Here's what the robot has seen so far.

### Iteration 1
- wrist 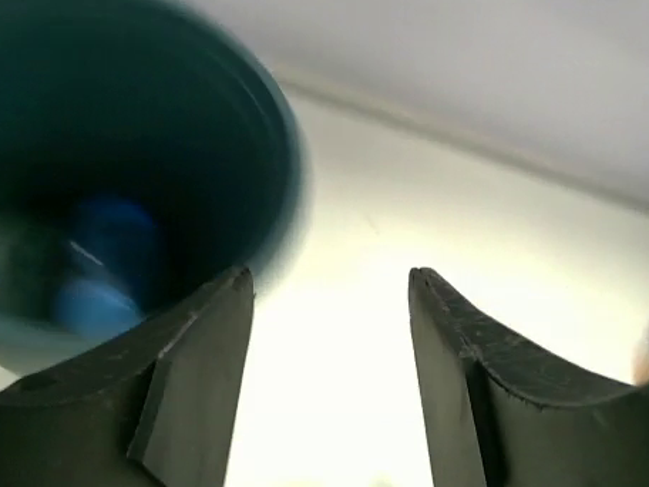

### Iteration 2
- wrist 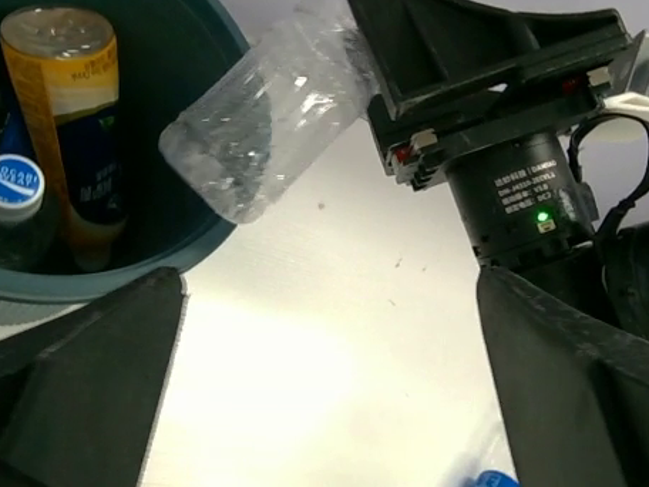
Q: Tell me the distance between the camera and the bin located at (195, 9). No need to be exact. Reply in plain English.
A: Along the camera's viewing axis, the bin located at (195, 9) is 348 mm out.
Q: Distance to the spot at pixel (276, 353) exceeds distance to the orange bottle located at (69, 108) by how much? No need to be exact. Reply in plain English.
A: From the viewpoint, the spot at pixel (276, 353) is farther than the orange bottle located at (69, 108) by approximately 223 mm.
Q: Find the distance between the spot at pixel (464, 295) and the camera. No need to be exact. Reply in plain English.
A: The spot at pixel (464, 295) lies at roughly 762 mm from the camera.
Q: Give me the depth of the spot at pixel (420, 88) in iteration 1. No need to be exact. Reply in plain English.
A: In camera coordinates, the spot at pixel (420, 88) in iteration 1 has a depth of 723 mm.
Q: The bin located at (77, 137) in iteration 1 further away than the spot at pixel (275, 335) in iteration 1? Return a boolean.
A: false
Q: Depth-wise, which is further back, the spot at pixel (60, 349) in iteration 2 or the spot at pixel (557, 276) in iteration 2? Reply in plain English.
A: Of the spot at pixel (60, 349) in iteration 2 and the spot at pixel (557, 276) in iteration 2, the more remote from the camera is the spot at pixel (557, 276) in iteration 2.
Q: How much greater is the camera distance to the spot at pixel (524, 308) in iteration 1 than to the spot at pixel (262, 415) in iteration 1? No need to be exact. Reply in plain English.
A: The range offset of the spot at pixel (524, 308) in iteration 1 beyond the spot at pixel (262, 415) in iteration 1 is 188 mm.
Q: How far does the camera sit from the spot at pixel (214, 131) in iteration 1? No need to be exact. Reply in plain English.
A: The spot at pixel (214, 131) in iteration 1 appears at a camera distance of 386 mm.
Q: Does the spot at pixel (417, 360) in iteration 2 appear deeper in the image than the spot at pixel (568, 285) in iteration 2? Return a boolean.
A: true
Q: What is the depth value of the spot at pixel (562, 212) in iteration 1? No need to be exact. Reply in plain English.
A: Looking through the camera, the spot at pixel (562, 212) in iteration 1 is about 812 mm away.
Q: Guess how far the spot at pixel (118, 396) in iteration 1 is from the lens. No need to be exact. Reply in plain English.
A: The scene depth at the spot at pixel (118, 396) in iteration 1 is 69 mm.
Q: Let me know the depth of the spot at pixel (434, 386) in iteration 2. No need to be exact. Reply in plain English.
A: The z-distance from the camera to the spot at pixel (434, 386) in iteration 2 is 680 mm.
